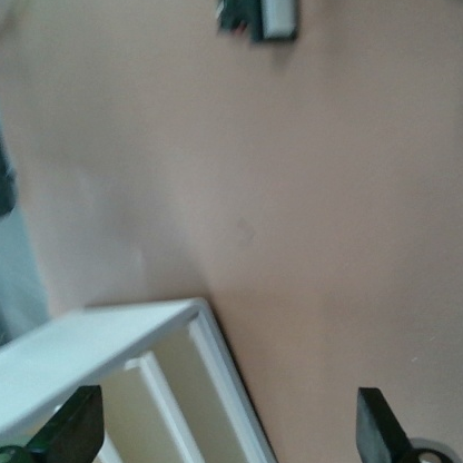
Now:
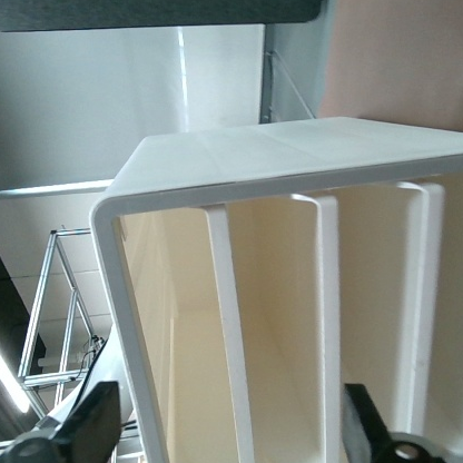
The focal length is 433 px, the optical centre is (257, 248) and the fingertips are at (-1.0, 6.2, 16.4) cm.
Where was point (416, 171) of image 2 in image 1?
[133, 351]
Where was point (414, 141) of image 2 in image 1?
[126, 326]
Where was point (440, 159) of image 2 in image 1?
[144, 336]
